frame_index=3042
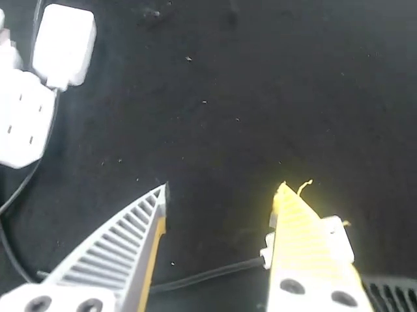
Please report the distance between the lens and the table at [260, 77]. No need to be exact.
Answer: About 26 centimeters.
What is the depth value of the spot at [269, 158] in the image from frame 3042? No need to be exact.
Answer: I'd estimate 22 centimeters.
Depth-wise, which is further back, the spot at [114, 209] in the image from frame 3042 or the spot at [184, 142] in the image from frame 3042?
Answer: I think the spot at [184, 142] in the image from frame 3042.
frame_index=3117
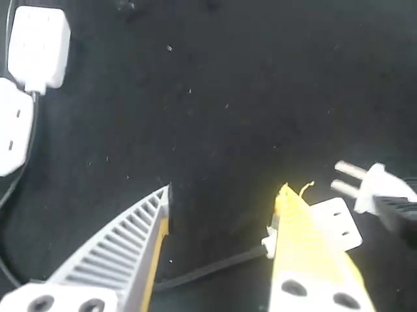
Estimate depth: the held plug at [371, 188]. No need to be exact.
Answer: Estimated at 14 centimeters.
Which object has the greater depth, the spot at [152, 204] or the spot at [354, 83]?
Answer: The farther one is the spot at [354, 83].
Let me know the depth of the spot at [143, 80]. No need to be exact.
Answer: Roughly 22 centimeters.
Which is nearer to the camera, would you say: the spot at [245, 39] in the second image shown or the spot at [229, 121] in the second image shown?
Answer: the spot at [229, 121] in the second image shown
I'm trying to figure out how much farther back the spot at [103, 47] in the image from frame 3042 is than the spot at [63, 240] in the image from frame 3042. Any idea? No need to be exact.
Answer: The spot at [103, 47] in the image from frame 3042 is farther by 6 centimeters.
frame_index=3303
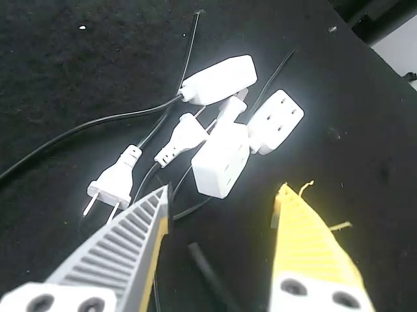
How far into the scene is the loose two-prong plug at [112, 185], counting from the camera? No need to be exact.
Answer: It's roughly 17 centimeters from the lens.
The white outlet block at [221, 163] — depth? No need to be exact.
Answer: The white outlet block at [221, 163] sits about 18 centimeters away.
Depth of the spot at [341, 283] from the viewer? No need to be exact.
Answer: Looks like 8 centimeters.
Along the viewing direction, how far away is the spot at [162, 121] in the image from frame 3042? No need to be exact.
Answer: 22 centimeters or so.
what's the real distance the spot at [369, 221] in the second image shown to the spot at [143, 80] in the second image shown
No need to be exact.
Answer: That's roughly 19 centimeters.
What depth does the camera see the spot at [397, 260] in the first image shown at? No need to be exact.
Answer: The depth is 21 centimeters.
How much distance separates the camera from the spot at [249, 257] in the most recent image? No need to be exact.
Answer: 20 centimeters.
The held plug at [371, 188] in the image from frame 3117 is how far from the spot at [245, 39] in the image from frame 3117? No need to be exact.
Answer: Roughly 17 centimeters.
